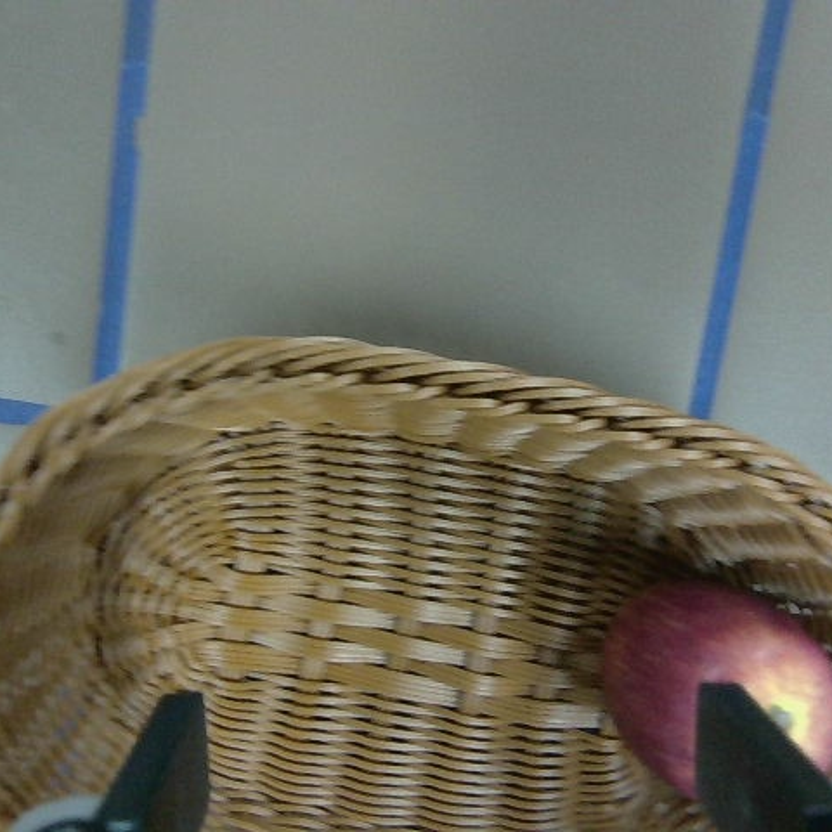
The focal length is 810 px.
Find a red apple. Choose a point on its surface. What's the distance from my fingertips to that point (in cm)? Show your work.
Where the fingertips would meet: pixel (445, 706), depth: about 16.0 cm
Red apple: pixel (685, 633), depth: about 27.9 cm
Ahead = object depth - fingertip depth = 27.9 - 16.0 = 11.9 cm
Right of the fingertips: about 9.2 cm
Down from the fingertips: about 1.8 cm
Total distance = sqrt(ahead^2 + right^2 + down^2) = sqrt(11.9^2 + 9.2^2 + 1.8^2) = 15.1 cm
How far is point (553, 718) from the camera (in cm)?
33.2
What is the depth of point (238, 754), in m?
0.327
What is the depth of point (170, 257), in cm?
30.6
